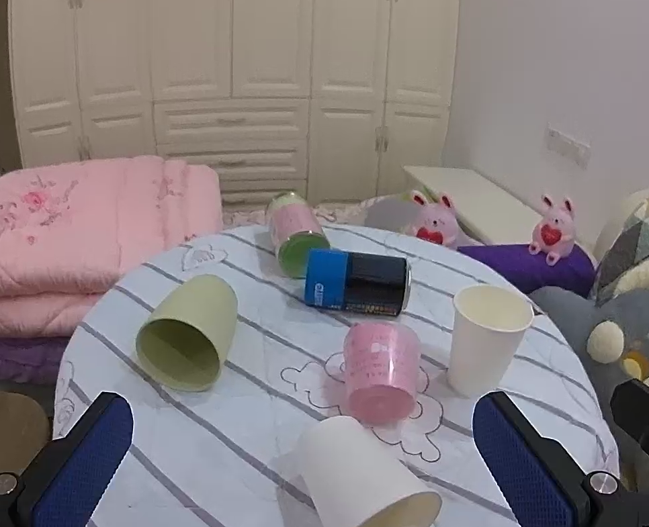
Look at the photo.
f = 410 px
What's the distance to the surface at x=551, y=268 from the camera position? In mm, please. Roughly 890 mm
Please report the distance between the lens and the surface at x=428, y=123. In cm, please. Roughly 216.1 cm
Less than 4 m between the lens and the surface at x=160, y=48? Yes
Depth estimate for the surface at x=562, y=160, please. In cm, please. Roughly 133.3 cm
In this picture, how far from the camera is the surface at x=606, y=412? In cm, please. Roughly 65.9 cm
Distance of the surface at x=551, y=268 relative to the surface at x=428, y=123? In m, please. Roughly 1.494 m
